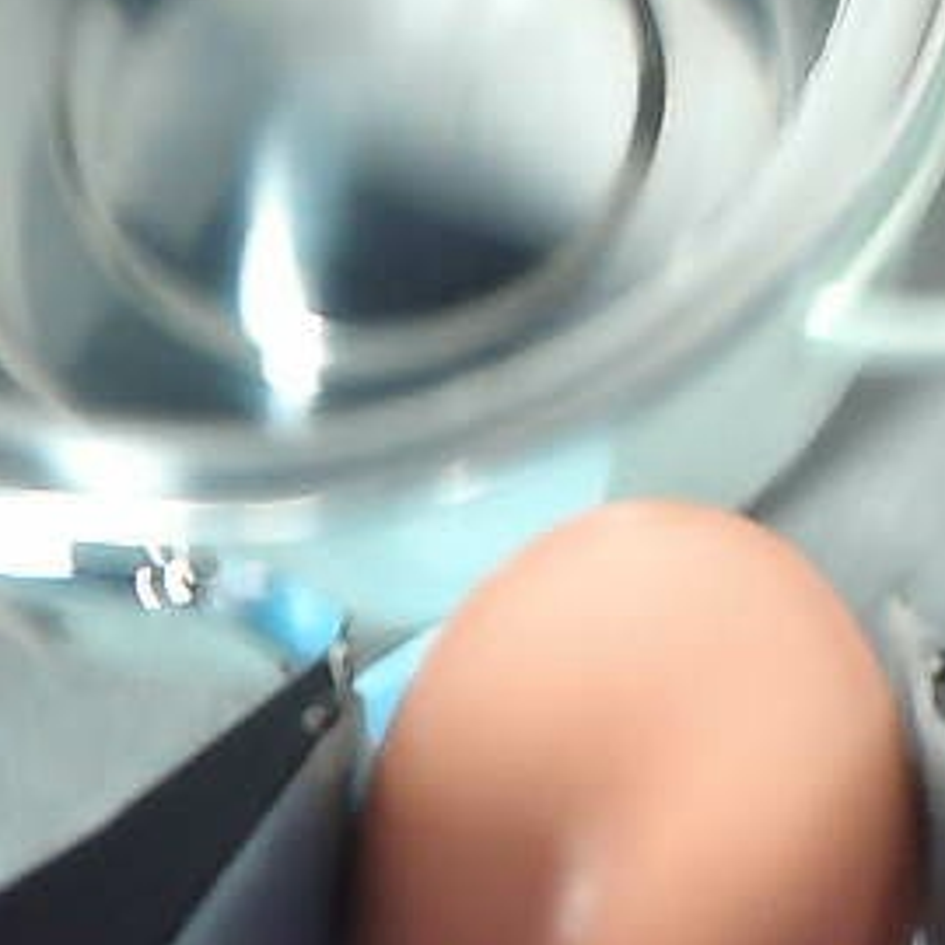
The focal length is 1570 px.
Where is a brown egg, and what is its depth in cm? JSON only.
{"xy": [635, 880], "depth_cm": 10.2}
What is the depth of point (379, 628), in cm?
27.5
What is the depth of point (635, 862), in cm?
10.3
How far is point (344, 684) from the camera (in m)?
0.124
